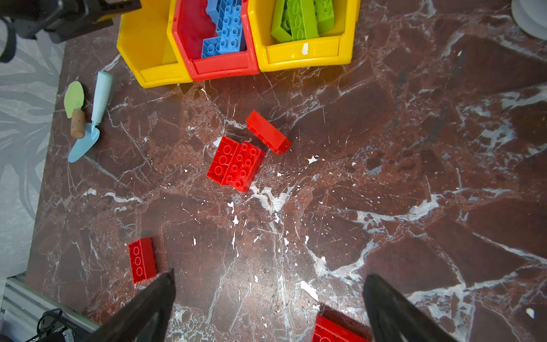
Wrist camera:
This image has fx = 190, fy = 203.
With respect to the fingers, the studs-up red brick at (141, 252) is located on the left.
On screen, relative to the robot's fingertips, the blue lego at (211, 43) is higher.
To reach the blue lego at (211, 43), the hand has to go left.
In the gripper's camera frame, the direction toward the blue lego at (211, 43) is up.
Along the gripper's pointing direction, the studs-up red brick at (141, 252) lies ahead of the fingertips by 17 centimetres.
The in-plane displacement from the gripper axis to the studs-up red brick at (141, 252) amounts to 21 centimetres to the left and 17 centimetres down.
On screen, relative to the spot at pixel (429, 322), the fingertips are higher.
